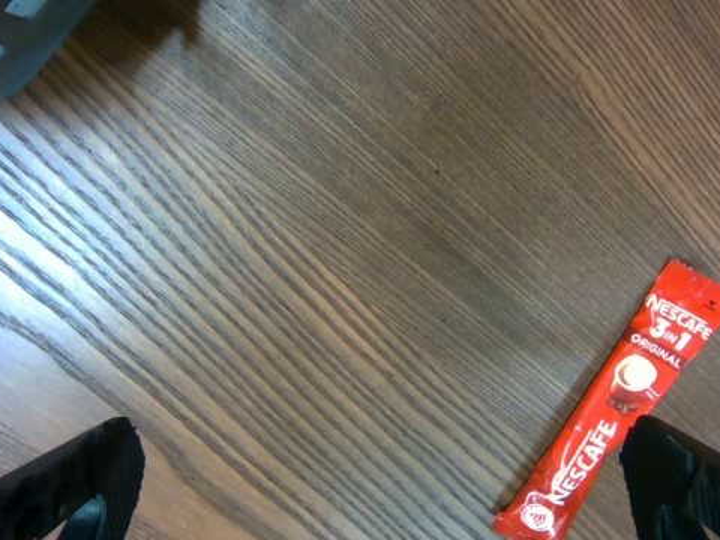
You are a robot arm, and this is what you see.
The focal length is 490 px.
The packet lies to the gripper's right.
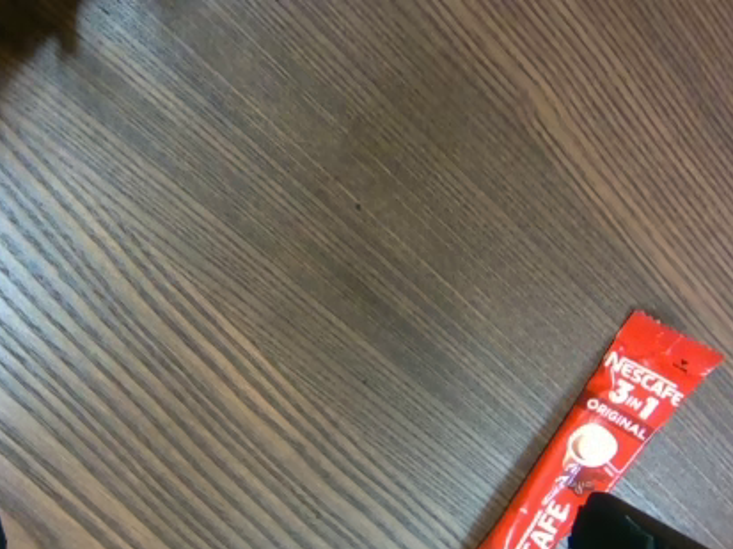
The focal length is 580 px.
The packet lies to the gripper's right.
